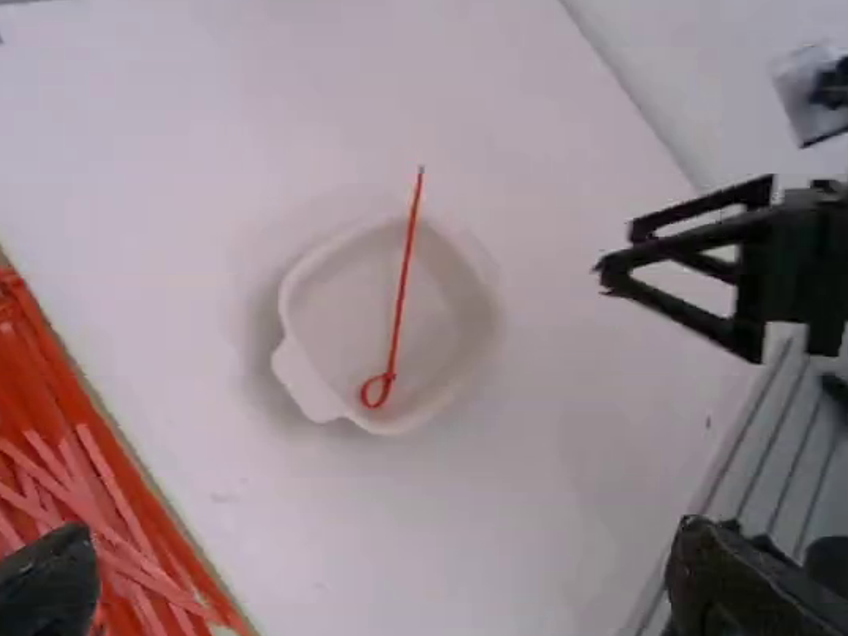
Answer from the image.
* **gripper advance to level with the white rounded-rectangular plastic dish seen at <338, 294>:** 38.4cm
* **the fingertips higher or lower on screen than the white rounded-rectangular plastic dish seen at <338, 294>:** lower
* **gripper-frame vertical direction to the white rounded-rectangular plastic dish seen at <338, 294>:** down
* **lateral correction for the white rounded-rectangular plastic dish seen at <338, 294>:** left
